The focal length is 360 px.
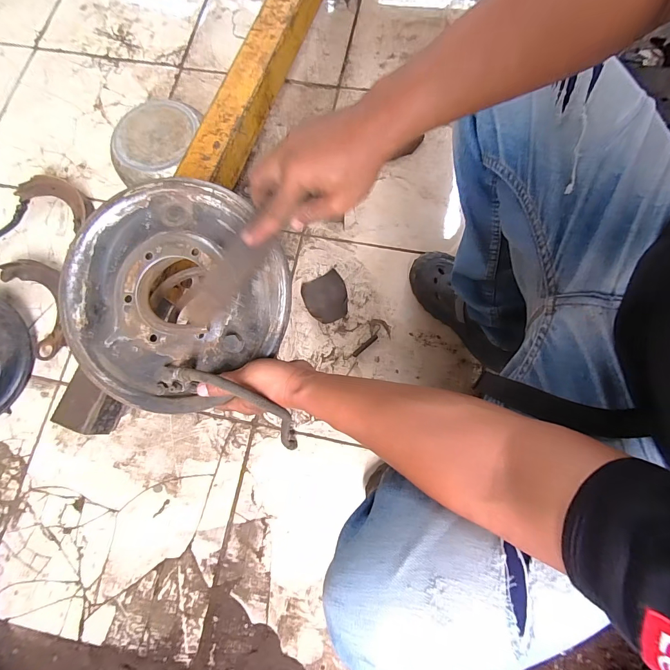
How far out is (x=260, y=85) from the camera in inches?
26.66

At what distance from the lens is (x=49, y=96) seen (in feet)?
2.879

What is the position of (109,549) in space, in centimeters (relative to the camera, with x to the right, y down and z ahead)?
(-39.1, 37.3, 62.7)

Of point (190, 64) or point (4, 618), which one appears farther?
point (190, 64)

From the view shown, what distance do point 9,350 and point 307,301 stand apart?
0.575 m

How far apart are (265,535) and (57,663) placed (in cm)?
37.8

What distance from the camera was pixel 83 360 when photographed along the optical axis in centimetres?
42.3

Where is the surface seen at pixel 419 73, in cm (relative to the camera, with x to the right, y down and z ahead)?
(6.3, -19.8, 27.3)

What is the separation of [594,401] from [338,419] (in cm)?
22.5

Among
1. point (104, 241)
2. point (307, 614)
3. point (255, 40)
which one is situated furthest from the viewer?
point (255, 40)

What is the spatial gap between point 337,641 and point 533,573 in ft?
0.470

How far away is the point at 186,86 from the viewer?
88.8 cm

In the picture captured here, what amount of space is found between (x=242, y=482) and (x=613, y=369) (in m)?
0.584

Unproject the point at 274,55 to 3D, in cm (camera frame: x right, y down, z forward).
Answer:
(-11.4, -53.1, 68.6)

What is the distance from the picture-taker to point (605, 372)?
324mm

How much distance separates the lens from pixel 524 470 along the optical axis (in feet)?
0.778

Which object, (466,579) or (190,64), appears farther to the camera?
(190,64)

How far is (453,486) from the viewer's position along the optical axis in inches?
10.36

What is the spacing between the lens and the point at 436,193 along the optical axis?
2.566ft

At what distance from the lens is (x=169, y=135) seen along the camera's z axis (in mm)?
694

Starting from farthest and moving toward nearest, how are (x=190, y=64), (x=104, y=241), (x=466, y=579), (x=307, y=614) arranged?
(x=190, y=64) > (x=307, y=614) > (x=104, y=241) > (x=466, y=579)

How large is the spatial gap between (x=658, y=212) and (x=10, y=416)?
40.56 inches
